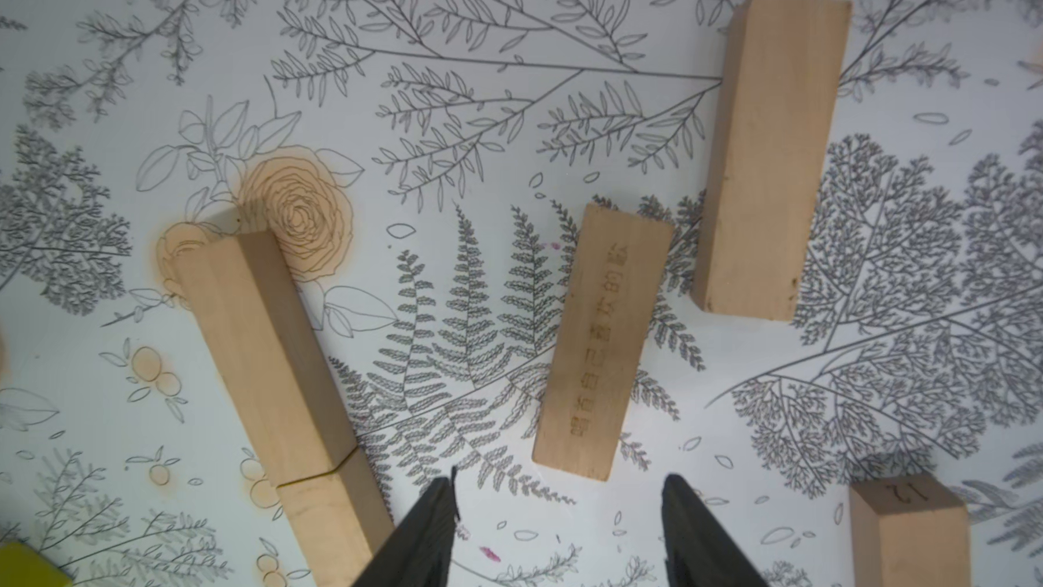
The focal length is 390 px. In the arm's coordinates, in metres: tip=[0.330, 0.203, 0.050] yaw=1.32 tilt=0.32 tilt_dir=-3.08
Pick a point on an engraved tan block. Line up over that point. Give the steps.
Engraved tan block: pixel (602, 340)
Going straight down, the gripper lands at: (562, 439)
Error right in the picture ≈ 0.011 m
Error up in the picture ≈ 0.030 m
Picture right, in the arm's axes = (cos(yaw), sin(yaw)) = (cos(1.32), sin(1.32)) = (0.248, 0.969)
Picture up, in the arm's axes = (-sin(yaw), cos(yaw)) = (-0.969, 0.248)
Move = error right * picture right + error up * picture up = 0.011 * (0.248, 0.969) + 0.030 * (-0.969, 0.248) = (-0.026, 0.018) m
Goal = tip + move = (0.330, 0.203) + (-0.026, 0.018) = (0.304, 0.221) m
Distance to move = sqrt((-0.026)^2 + 0.018^2) = 0.032 m
Lined up already (within 0.02 m)? 0.032 >= 0.02, so no
